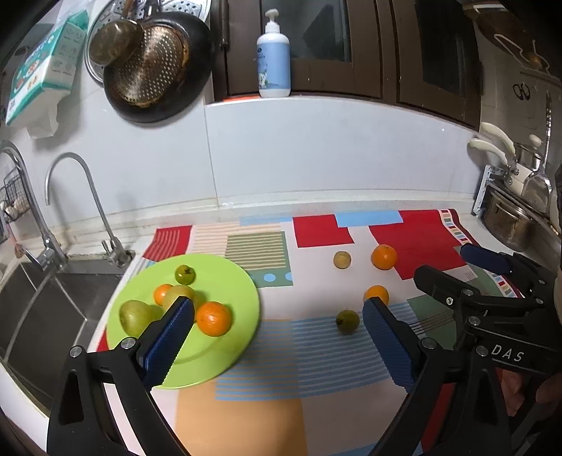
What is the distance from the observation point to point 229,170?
393 mm

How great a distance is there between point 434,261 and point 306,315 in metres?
0.265

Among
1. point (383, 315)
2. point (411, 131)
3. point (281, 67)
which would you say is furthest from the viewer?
point (411, 131)

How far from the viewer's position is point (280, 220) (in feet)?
1.410

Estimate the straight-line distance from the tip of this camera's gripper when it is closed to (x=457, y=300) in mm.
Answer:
111

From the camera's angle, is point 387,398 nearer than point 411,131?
Yes

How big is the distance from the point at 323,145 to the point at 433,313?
0.344 metres

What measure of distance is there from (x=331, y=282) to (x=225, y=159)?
0.943 feet

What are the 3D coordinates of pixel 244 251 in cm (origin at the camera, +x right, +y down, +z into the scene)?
(-5.8, 2.3, 37.2)

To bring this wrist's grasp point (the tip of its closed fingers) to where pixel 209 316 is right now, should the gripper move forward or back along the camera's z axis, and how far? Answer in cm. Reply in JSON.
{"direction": "forward", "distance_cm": 8.6}

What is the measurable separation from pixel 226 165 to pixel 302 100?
0.618 feet

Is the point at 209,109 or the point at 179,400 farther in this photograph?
the point at 209,109

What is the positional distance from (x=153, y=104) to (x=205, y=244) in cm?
27.9

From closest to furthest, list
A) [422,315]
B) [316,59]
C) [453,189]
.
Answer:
[422,315] → [316,59] → [453,189]

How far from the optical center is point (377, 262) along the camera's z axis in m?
0.315

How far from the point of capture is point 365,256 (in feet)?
1.141

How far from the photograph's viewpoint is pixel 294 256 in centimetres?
35.8

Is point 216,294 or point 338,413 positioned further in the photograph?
point 216,294

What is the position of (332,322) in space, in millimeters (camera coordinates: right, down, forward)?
(67, 105, 247)

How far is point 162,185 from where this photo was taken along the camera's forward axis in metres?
0.395

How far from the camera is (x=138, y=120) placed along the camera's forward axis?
0.981ft

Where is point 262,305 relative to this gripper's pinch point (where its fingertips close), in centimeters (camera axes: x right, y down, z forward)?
(-2.1, 5.4, 14.5)

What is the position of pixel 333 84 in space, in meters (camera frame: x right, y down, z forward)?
(0.117, -0.328, 0.361)

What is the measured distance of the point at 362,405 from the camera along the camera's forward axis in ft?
0.511

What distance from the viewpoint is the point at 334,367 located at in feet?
0.646

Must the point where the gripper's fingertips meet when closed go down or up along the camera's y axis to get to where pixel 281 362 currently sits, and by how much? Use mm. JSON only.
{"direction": "down", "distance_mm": 100}

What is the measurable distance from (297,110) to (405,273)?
0.336m
